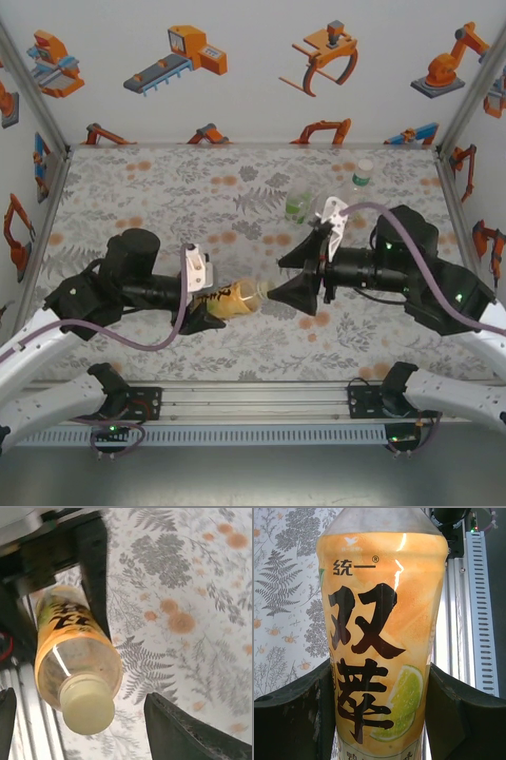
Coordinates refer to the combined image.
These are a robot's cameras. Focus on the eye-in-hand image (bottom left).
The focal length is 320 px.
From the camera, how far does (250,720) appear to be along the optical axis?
0.487m

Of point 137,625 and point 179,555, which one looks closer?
point 137,625

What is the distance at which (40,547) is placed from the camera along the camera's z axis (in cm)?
22.1

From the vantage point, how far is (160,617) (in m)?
0.590

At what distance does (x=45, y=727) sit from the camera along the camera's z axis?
495 millimetres

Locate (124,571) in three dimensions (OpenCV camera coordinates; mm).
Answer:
(-6, -126, 653)

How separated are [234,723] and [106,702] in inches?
14.54

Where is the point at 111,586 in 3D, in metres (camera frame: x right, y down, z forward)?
(-0.031, -0.094, 0.635)

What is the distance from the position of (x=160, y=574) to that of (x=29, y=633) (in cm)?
42.8

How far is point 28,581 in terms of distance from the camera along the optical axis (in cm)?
26.6

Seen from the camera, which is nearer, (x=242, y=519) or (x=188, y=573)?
(x=188, y=573)

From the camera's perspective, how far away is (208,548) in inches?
26.22

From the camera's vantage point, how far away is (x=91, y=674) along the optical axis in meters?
0.184

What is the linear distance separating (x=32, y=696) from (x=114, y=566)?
31.0 centimetres

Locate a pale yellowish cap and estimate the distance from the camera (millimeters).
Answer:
(86, 704), 169 millimeters

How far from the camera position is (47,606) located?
277 millimetres

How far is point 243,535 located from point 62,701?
24.26 inches

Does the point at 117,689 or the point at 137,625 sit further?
the point at 137,625
